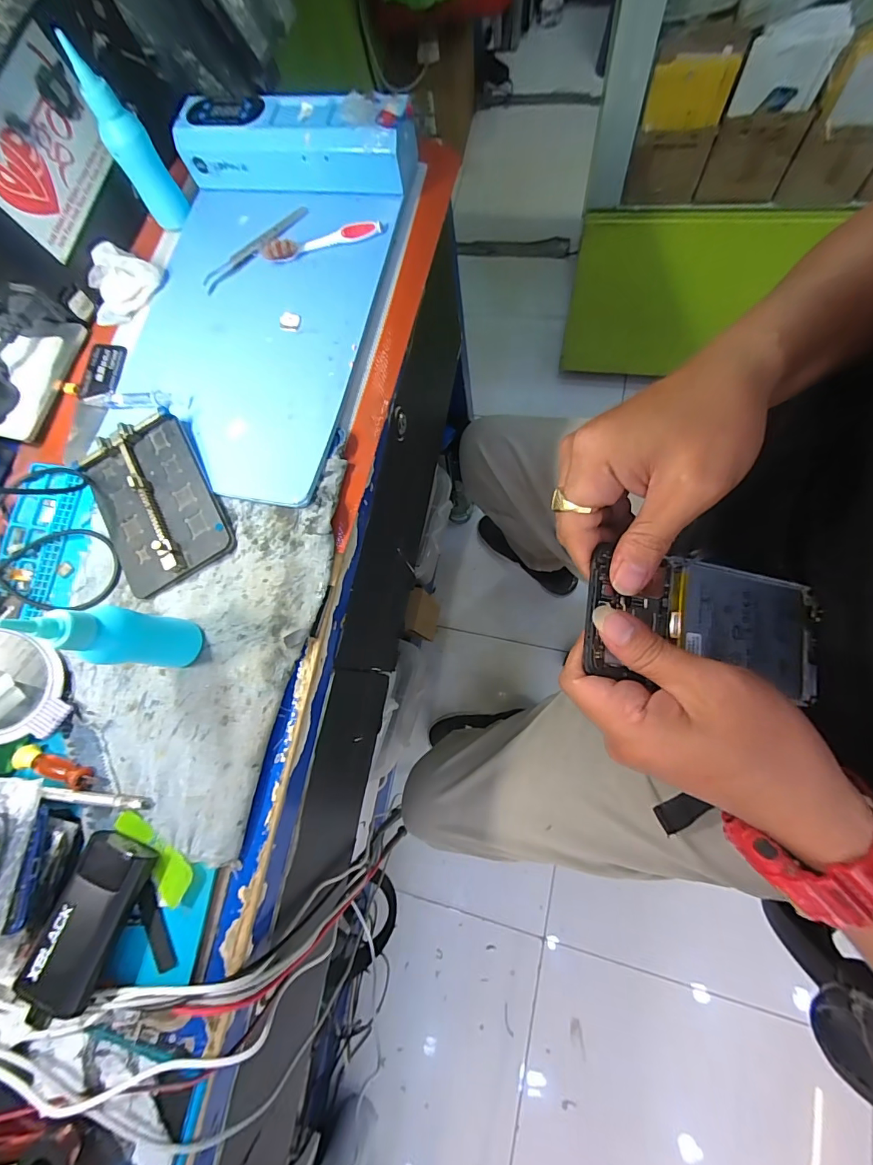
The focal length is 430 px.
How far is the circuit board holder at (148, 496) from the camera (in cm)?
33.6
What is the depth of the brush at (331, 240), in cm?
37.2
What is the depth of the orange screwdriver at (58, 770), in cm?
30.4
